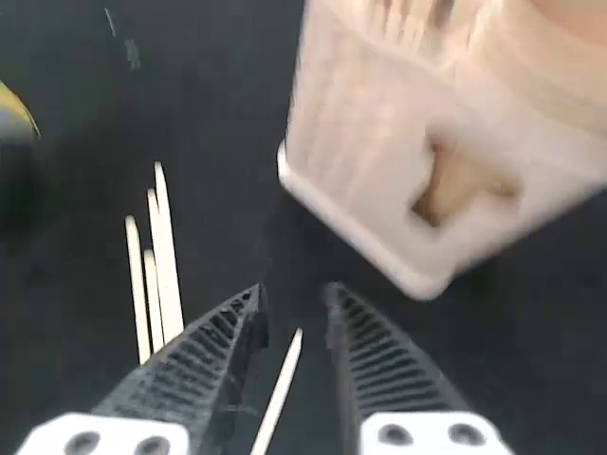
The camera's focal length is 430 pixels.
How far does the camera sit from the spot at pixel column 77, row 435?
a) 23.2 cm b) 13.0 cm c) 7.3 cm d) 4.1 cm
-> c
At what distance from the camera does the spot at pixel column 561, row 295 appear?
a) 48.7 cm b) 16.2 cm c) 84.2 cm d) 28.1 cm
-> d
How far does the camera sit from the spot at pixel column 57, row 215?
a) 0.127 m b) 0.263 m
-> b
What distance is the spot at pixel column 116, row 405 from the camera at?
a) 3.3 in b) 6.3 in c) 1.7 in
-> a
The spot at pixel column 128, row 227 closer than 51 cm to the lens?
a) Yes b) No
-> a
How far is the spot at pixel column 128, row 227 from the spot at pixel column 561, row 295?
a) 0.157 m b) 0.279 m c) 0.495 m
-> b
